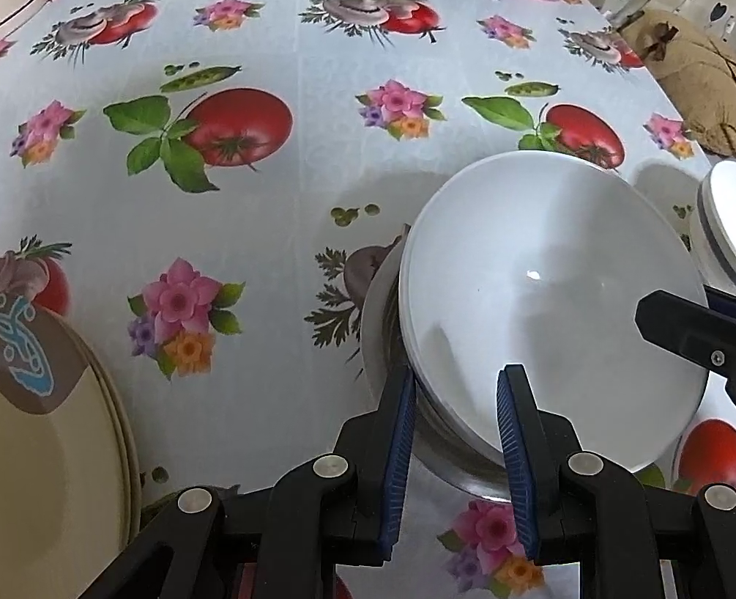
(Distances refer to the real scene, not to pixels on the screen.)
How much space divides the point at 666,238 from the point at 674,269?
0.012m

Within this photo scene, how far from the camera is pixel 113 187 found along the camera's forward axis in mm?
219

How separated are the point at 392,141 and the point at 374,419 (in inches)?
7.88

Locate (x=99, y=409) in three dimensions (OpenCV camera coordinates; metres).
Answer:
(-0.102, 0.042, 0.144)

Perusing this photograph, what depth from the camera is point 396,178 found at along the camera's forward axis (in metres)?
0.245

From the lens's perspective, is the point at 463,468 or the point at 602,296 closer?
the point at 463,468

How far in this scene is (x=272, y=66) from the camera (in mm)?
274

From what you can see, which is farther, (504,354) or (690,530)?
(504,354)

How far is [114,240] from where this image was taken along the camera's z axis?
20.7 cm

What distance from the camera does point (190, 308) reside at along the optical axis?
0.199 m

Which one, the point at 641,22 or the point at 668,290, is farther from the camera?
the point at 641,22

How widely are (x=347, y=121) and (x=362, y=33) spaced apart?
0.104m

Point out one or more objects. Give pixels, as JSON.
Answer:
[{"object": "steel bowl", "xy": [448, 448]}]

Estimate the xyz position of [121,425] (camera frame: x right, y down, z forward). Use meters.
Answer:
(-0.101, 0.051, 0.158)

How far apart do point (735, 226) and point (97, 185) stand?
16.47 inches

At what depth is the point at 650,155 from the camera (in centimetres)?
29.4

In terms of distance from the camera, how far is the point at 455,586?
0.162 metres

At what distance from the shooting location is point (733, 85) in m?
0.455
